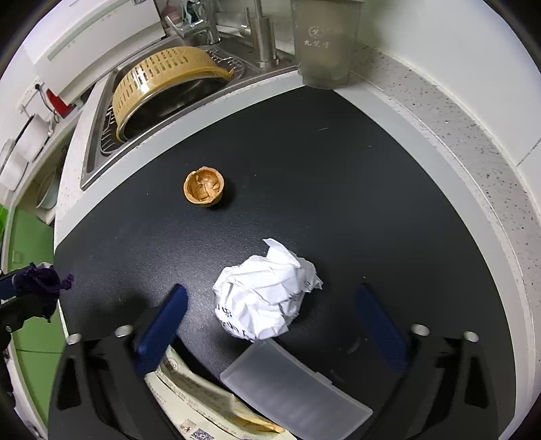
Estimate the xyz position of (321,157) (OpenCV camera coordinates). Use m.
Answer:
(0.045, -0.066, 0.179)

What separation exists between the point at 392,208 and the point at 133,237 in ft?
0.777

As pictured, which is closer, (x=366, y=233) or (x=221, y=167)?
(x=366, y=233)

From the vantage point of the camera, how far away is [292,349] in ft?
0.414

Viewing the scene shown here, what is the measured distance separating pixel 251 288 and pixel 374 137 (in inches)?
7.58

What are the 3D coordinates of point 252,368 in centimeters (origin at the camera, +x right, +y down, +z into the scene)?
(-1.3, 9.3, 11.8)

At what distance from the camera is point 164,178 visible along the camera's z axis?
0.188 m

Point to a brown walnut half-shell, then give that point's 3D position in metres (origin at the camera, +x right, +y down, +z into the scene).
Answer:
(205, 186), at (-0.057, -0.036, 0.167)

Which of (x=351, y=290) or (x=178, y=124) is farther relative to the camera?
(x=178, y=124)

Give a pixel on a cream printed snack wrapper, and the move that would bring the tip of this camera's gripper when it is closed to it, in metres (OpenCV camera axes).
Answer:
(189, 399), offset (-0.055, 0.075, -0.035)

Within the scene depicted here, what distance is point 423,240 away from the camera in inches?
5.60

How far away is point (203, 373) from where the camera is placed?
0.123m

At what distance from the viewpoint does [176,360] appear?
0.115 metres

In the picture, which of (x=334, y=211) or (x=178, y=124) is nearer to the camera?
(x=334, y=211)

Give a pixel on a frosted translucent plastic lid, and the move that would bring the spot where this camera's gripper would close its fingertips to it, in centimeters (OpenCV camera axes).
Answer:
(294,386), offset (1.4, 6.9, -1.8)

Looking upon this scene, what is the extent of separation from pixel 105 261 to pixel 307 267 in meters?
0.200

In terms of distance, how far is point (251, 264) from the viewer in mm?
106

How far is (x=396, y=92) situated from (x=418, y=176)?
13.4cm

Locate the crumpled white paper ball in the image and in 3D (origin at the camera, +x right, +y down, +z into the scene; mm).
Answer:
[265,293], at (-3, 30, 96)

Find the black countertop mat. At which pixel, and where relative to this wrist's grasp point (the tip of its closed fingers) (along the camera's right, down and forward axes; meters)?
(338, 176), offset (0.057, -0.083, 0.041)

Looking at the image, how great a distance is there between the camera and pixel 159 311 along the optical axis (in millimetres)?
79

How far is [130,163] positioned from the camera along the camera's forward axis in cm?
20.7
